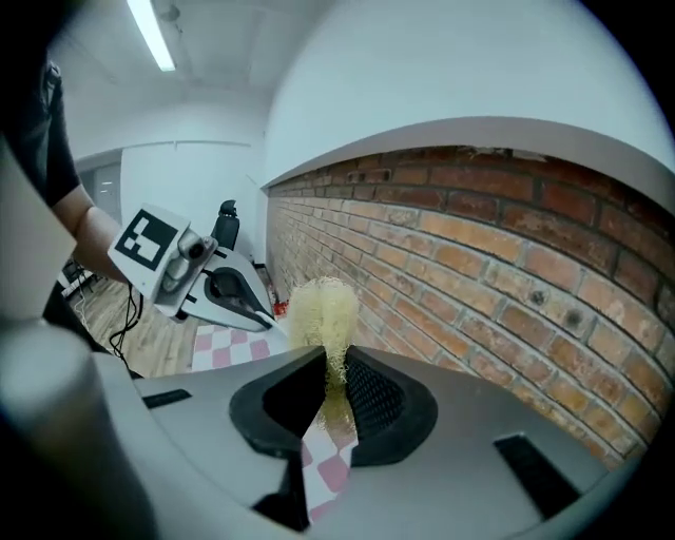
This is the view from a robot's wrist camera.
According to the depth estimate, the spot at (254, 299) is 17.8 cm from the camera.
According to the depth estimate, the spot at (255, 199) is 242.6 cm from the camera.
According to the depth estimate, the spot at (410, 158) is 36.2 cm from the camera.
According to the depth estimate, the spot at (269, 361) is 7.7 cm from the camera.
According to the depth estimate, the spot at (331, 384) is 9.7 cm from the camera.
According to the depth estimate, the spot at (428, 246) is 35.6 cm from the camera.
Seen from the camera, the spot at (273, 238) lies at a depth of 204.3 cm.
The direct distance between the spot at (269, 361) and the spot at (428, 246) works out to 39.9 cm.
